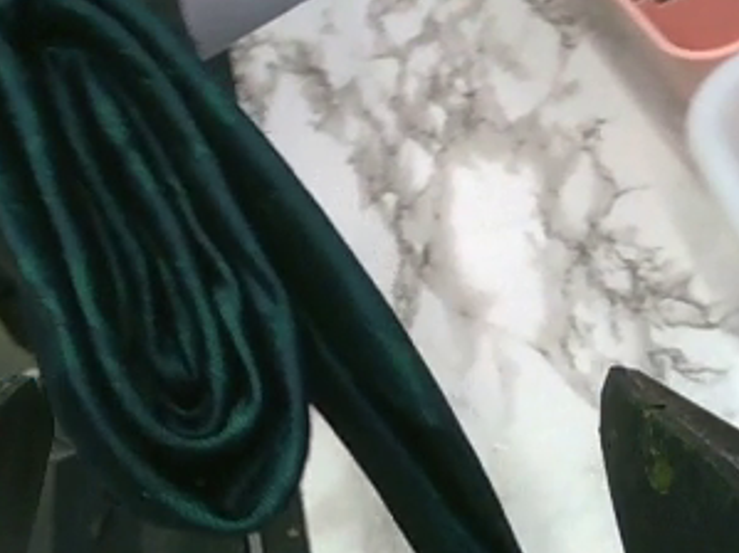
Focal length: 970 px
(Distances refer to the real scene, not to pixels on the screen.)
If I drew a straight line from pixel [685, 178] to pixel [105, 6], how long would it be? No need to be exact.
Straight line: 402 mm.
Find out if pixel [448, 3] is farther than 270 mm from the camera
Yes
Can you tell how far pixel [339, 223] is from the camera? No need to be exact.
Roughly 600 mm from the viewpoint.
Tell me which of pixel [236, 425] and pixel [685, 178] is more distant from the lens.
Pixel [685, 178] lies farther out.
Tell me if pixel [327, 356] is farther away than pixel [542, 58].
No
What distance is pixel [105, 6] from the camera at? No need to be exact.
It's roughly 153 mm from the lens.
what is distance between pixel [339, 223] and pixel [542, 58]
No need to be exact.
Just about 159 mm.
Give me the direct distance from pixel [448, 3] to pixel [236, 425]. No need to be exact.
560 mm or so.
